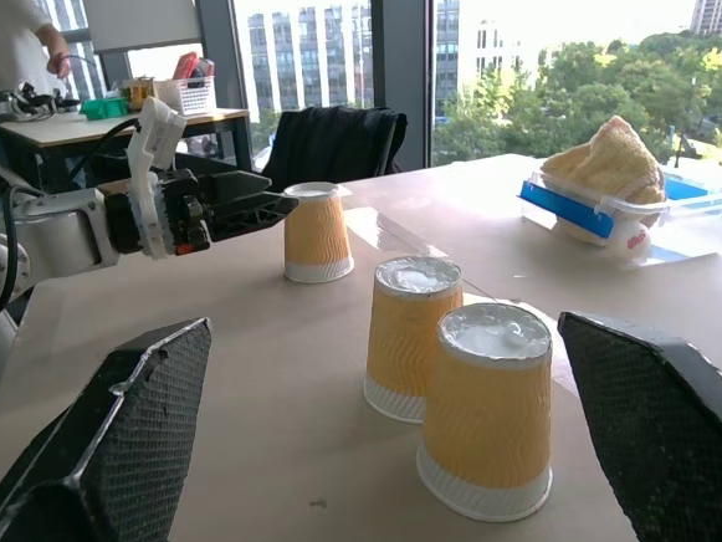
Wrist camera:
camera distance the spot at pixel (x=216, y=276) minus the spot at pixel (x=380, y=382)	206 mm.
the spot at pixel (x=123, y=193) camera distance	379 mm.
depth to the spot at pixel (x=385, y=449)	282 mm.
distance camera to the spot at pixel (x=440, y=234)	588 mm.
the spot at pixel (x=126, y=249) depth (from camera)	387 mm.
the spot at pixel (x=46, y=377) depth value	360 mm.
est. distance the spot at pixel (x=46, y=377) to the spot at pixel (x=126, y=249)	112 mm.
